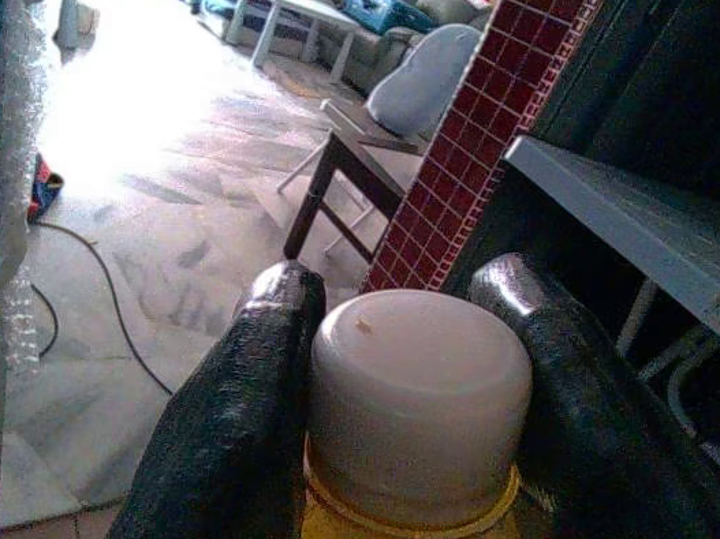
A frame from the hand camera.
the bottle at pixel <414, 425> depth (from camera):
6.4 centimetres.
the spot at pixel <540, 306> observed depth:
7.9 centimetres.
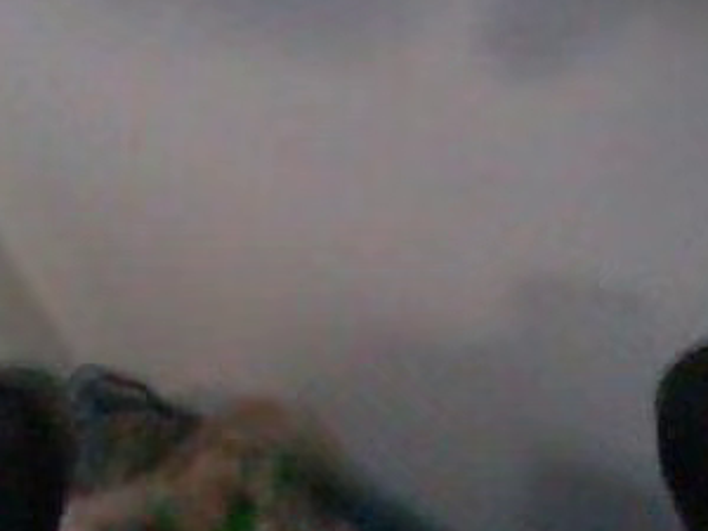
the spot at pixel <140, 385> depth (from camera):
35.3 centimetres.
the spot at pixel <62, 324> observed depth:
34.0 centimetres.
